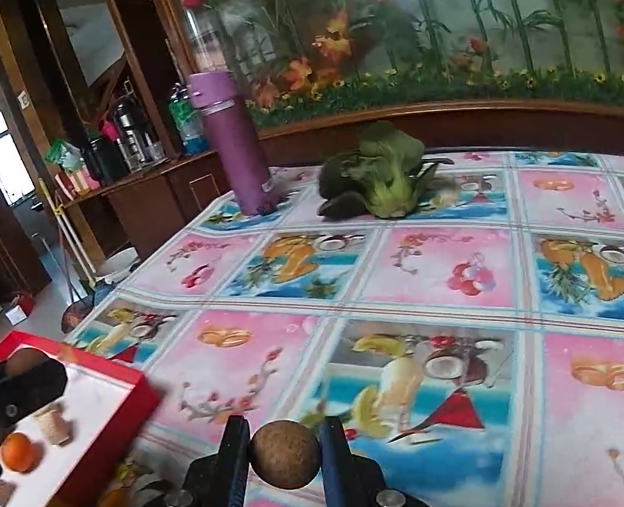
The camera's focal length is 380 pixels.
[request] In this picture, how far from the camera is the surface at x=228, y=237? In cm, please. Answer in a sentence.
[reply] The surface at x=228, y=237 lies at roughly 49.3 centimetres from the camera.
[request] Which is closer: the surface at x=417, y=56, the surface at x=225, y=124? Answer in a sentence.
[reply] In this photo, of the surface at x=417, y=56 and the surface at x=225, y=124, the one closer to the camera is the surface at x=225, y=124.
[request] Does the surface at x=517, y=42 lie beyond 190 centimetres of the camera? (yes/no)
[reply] no
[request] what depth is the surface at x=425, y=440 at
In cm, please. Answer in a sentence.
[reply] The surface at x=425, y=440 is at a depth of 17.6 centimetres.
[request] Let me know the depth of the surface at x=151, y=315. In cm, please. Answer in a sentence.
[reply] The depth at the surface at x=151, y=315 is 37.1 centimetres.
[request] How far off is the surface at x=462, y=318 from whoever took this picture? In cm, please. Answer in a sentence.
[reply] The camera is separated from the surface at x=462, y=318 by 25.1 centimetres.
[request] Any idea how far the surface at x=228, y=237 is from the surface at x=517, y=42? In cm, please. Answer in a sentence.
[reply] The straight-line distance between the surface at x=228, y=237 and the surface at x=517, y=42 is 116.2 centimetres.
